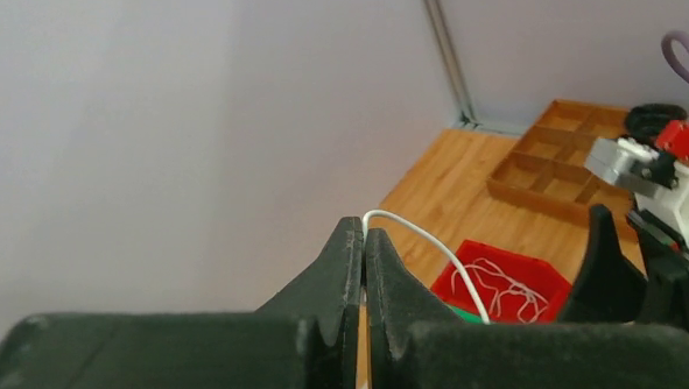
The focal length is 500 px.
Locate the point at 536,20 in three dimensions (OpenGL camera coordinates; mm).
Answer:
(366, 332, -925)

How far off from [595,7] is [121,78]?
0.77 metres

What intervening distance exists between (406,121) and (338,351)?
1.07m

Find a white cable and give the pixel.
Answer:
[459,266]

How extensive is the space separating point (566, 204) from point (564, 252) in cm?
8.1

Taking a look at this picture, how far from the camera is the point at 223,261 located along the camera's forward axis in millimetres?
853

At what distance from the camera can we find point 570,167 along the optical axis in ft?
2.93

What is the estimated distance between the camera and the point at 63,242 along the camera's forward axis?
0.68 m

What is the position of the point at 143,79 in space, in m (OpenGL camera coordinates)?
(-0.277, 0.160, -0.702)

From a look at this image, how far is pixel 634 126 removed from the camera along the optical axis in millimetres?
856

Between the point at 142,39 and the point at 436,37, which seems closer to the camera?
the point at 142,39

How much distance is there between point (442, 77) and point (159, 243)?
28.32 inches

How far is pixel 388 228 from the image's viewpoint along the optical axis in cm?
102.6

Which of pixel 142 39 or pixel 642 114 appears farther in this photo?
pixel 642 114

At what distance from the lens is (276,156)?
88.1 cm

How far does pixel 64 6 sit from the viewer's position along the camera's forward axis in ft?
2.03

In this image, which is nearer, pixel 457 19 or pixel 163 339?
pixel 163 339

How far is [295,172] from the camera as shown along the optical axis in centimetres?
91.6
